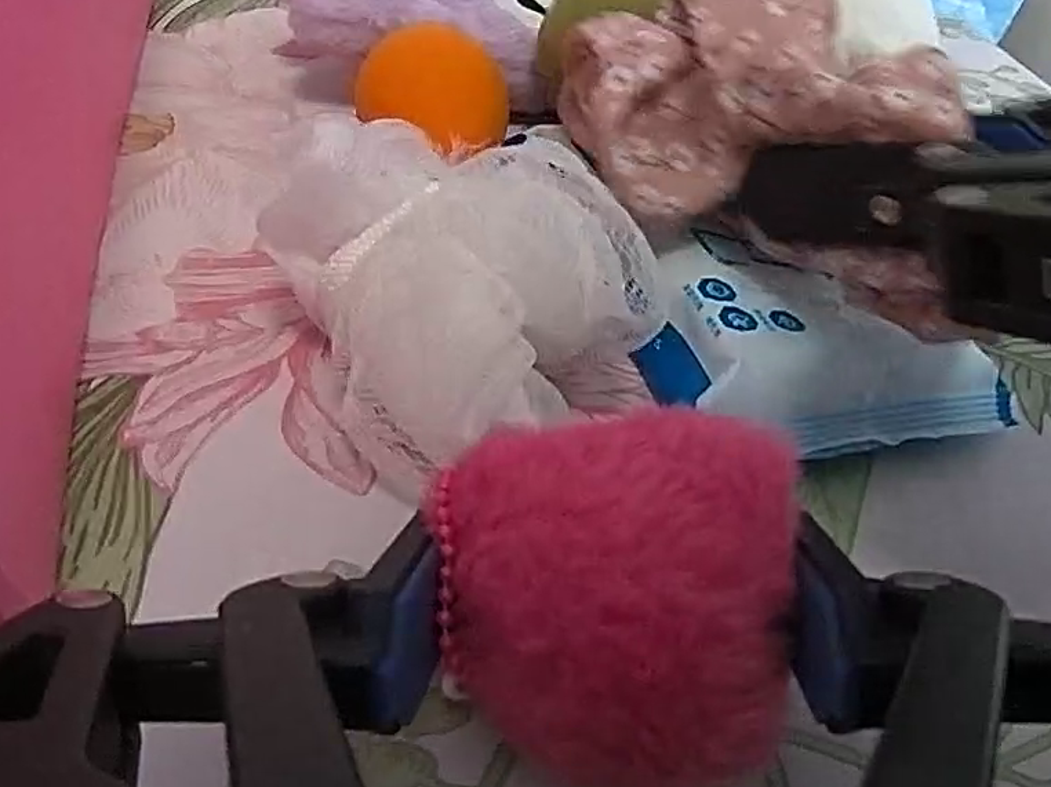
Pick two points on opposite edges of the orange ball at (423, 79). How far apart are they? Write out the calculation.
Real size: about 4.0 cm
Opposite edges: (367, 55), (508, 116)
Apparent size = sqrt((508 - 367)^2 + (116 - 55)^2) = 154 px
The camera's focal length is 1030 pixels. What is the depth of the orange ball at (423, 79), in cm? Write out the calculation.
Distance from the camera = focal length * real size / apparent size = 1030 * 4.0 / 154 = 26.8 cm
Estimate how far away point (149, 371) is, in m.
0.198
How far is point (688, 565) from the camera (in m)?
0.124
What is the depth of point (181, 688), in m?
0.090
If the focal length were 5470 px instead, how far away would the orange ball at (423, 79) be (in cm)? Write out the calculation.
Distance from the camera = focal length * real size / apparent size = 5470 * 4.0 / 154 = 142.1 cm
